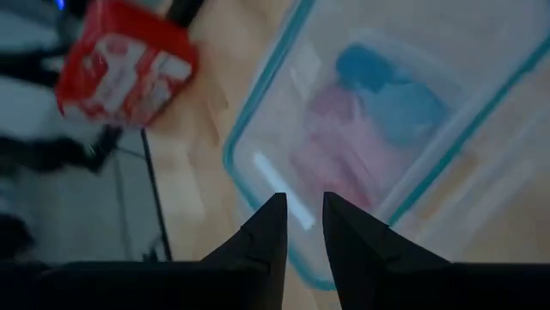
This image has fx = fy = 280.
hmm, the bandage at pixel x=391, y=89... left of my hand or right? right
The bandage at pixel x=391, y=89 relative to the end effector axis, up/down, as seen from the wrist camera? Looks like 2.2 cm up.
Project the fingertip-to-bandage at pixel x=391, y=89 vector onto the approach axis: how long is it? Around 17.8 cm forward.
Say whether the rolls at pixel x=339, y=142 is less than 26 cm from the pincer tips. yes
